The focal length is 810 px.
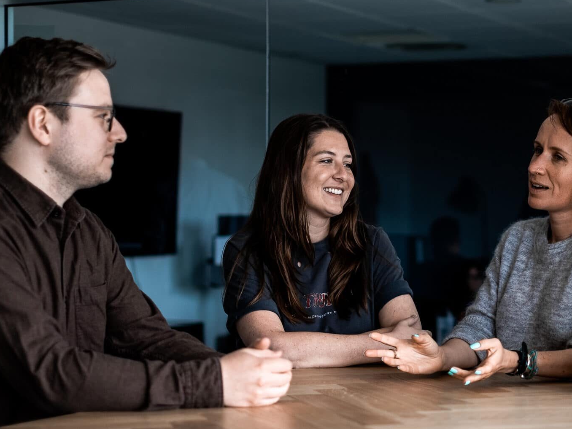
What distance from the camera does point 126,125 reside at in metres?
4.70

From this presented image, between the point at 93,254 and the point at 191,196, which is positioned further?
the point at 191,196

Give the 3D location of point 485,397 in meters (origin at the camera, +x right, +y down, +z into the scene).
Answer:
(0.46, 0.42, 1.87)

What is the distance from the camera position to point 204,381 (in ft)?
5.59

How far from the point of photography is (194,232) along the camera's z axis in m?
4.60

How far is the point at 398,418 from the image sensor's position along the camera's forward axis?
5.39 feet

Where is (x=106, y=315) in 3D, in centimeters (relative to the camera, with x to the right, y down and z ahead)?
(-46, 26, 208)

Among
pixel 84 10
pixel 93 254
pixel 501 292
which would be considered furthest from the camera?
pixel 84 10

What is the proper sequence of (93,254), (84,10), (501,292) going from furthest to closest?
(84,10), (501,292), (93,254)

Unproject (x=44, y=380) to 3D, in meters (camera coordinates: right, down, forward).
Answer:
(-0.47, 0.33, 1.61)

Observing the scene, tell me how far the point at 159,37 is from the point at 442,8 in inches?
60.7

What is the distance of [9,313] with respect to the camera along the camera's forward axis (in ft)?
5.33

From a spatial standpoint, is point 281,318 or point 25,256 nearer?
point 25,256

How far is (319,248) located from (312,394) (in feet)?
2.82

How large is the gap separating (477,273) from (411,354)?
2.51 m

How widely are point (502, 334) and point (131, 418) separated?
1197 millimetres

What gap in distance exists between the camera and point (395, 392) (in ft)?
6.29

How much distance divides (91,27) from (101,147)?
2.61 m

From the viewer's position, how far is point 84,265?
1957 millimetres

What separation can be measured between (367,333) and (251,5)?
2222mm

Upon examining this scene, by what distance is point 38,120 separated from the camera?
186cm

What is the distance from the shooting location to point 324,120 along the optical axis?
284cm

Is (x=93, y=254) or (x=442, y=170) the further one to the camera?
(x=442, y=170)
